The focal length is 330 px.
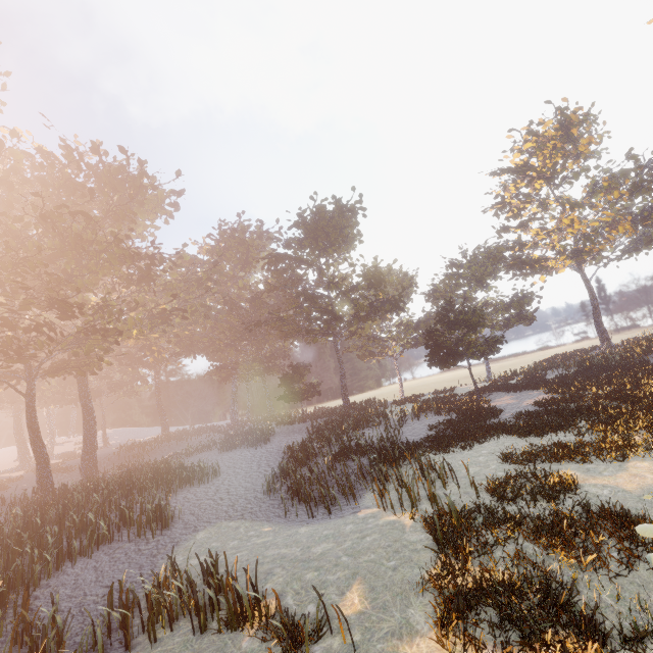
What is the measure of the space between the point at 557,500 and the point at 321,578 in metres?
7.29

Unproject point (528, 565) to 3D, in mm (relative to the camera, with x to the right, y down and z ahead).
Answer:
(4602, 5465, 7457)

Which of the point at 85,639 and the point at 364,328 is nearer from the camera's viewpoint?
the point at 85,639

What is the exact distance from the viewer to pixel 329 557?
9.77 metres

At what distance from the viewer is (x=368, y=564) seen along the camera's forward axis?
8898 mm

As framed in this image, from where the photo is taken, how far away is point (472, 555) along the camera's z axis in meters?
8.26

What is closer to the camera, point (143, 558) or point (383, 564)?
point (383, 564)

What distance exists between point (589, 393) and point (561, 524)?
17467 millimetres

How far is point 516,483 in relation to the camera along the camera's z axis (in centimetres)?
1154

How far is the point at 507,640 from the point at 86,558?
15.4 metres

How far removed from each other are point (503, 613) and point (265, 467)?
20.5 metres

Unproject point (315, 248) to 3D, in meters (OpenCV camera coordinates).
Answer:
(-1.30, -9.47, 39.62)

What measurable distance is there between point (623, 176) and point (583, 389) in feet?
129

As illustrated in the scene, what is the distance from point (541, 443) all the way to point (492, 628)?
9.91 meters

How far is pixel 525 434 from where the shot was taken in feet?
54.4

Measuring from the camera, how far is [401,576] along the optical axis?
8.07 metres

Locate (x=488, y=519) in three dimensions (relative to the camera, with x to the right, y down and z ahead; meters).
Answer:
(4.55, 5.44, 9.18)

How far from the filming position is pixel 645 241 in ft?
137

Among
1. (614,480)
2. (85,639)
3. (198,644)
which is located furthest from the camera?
(614,480)

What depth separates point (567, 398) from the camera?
68.1 feet

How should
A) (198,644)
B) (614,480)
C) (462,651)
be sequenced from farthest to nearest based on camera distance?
(614,480) > (198,644) > (462,651)

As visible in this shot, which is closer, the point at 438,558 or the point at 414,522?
the point at 438,558

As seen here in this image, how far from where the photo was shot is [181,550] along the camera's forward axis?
1311 cm
